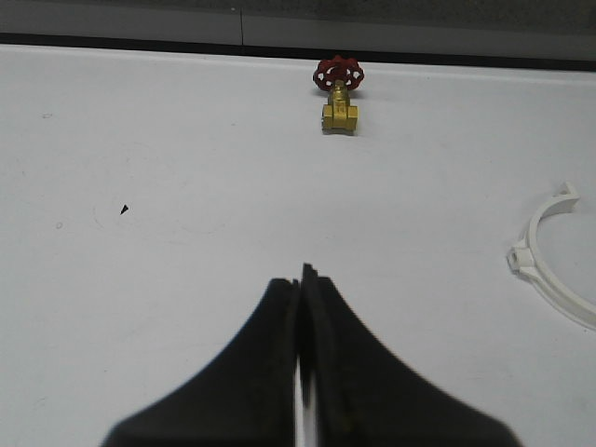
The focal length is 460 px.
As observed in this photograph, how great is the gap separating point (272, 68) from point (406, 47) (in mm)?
158

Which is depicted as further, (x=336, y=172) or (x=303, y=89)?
(x=303, y=89)

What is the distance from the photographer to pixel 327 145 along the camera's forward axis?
448mm

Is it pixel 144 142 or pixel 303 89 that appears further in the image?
pixel 303 89

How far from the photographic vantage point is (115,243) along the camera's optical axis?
0.367 metres

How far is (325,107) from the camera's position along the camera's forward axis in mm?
450

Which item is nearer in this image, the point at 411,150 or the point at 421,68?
the point at 411,150

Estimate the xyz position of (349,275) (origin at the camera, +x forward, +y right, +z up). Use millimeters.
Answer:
(358, 40, -57)

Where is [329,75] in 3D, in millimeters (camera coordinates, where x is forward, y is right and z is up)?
(476, 32, 132)

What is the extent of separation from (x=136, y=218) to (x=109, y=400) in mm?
145

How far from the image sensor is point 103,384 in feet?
0.986

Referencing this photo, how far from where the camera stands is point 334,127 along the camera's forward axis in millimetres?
453

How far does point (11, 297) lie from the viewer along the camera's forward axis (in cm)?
33.5

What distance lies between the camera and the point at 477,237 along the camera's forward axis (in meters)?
0.385

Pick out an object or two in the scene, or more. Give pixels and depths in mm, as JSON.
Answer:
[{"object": "white clamp", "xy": [525, 259], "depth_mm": 358}]

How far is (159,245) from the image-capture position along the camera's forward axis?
367 millimetres

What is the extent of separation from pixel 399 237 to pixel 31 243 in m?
0.296

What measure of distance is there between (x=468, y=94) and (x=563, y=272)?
0.222 meters
